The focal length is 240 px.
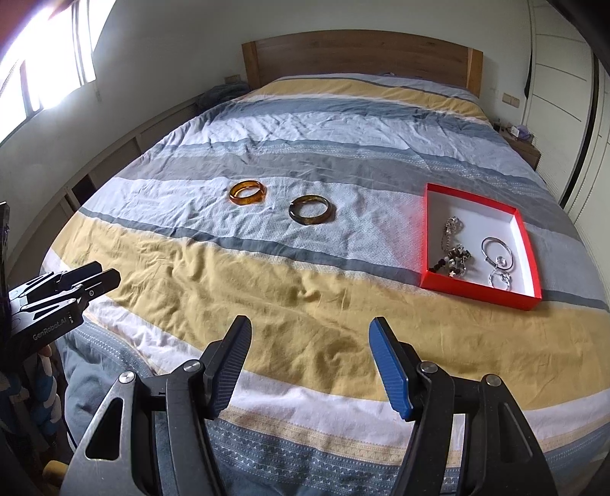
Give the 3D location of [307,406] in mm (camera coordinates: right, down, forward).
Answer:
(-3, 147, 203)

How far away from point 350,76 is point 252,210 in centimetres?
132.4

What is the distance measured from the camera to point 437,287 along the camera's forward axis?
10.99 inches

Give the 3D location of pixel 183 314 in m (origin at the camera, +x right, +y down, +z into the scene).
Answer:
(-0.177, 0.076, 0.287)

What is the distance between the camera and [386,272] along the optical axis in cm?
31.3

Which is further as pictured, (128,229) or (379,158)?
(379,158)

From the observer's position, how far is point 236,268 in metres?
0.336

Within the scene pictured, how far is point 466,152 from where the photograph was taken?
580mm

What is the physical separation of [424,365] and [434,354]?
195 millimetres

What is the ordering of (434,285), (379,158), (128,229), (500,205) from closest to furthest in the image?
(434,285), (500,205), (128,229), (379,158)

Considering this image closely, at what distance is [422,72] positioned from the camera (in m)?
1.124

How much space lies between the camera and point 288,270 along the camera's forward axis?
0.331 meters

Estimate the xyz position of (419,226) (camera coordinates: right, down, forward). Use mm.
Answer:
(183, -57, 361)

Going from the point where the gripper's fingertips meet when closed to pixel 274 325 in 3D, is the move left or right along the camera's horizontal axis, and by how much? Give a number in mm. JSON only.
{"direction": "left", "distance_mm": 43}

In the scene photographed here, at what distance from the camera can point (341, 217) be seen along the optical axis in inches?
15.51

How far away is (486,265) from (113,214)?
880mm

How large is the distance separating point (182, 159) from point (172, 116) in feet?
4.111

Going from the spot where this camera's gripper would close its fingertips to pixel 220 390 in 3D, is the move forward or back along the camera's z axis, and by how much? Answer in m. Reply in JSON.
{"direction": "back", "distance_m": 0.063}

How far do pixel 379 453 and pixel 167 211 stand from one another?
22.78 inches

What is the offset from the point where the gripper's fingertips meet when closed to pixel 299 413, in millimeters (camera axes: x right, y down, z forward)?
(-12, 116, 69)

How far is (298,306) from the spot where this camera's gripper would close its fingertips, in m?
0.167

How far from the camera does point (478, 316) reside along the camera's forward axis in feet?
0.821

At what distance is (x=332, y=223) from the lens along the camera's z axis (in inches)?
15.29

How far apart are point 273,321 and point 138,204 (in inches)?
21.17

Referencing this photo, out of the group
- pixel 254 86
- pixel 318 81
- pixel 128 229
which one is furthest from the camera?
pixel 254 86

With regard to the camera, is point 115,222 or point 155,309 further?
point 115,222
